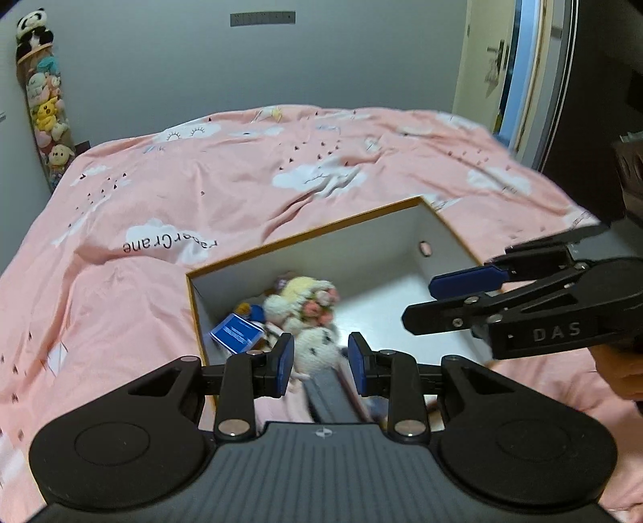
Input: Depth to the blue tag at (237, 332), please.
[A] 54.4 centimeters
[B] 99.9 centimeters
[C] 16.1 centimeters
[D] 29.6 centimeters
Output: [D]
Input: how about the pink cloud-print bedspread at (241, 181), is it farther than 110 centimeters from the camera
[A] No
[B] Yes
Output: [A]
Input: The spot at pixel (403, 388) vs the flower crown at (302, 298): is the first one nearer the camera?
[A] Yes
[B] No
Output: [A]
